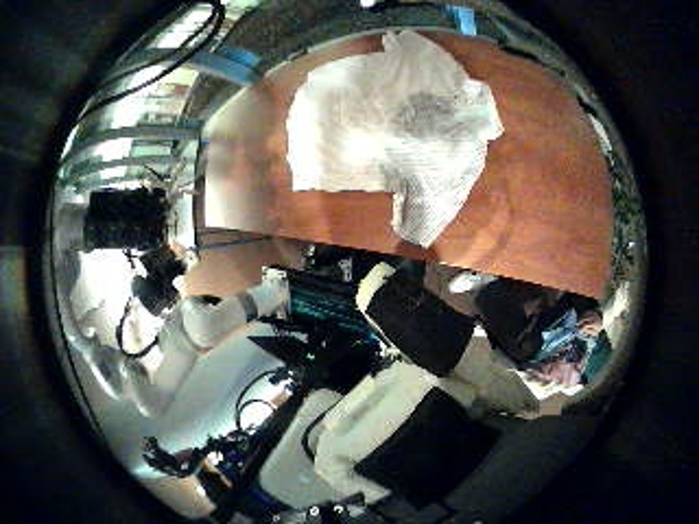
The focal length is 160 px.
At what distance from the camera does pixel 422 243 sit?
0.28m

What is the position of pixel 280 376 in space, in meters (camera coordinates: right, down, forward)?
(-0.129, 0.244, 0.279)

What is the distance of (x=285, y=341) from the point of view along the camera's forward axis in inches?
20.81

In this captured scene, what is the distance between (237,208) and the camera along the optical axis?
1.708 ft

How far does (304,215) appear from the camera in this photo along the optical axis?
0.39 m

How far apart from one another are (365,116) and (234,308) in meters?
0.55

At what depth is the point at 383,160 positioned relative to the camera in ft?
0.91

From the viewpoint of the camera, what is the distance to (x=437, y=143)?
0.750ft

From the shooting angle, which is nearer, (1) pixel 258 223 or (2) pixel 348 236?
(2) pixel 348 236

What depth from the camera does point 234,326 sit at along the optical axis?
1.243 feet

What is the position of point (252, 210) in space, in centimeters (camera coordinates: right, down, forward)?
(-29.5, -15.2, 48.0)

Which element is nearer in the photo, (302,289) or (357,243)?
(357,243)

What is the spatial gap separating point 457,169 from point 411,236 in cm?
14.7

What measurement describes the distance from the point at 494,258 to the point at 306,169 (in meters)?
0.43

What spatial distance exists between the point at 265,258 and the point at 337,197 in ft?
4.90

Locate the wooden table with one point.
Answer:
[525, 197]

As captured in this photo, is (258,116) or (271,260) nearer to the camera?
(258,116)

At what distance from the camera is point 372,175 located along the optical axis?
0.29 meters
